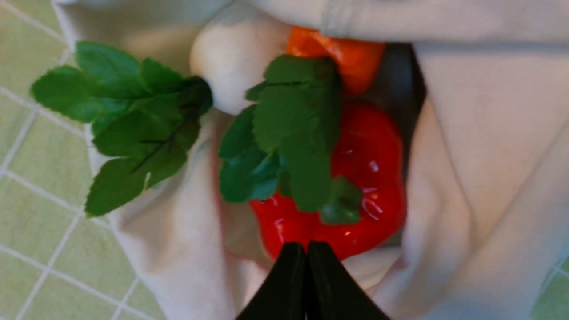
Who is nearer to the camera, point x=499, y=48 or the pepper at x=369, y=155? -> Point x=499, y=48 is in front.
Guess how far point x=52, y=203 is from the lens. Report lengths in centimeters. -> 28.2 centimeters from the camera.
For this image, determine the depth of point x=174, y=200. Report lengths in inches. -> About 7.7 inches.
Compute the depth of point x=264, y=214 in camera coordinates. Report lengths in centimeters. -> Close to 17.9 centimeters.
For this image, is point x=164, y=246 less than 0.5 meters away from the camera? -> yes
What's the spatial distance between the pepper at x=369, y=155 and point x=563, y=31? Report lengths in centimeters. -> Roughly 7.8 centimeters in a straight line.
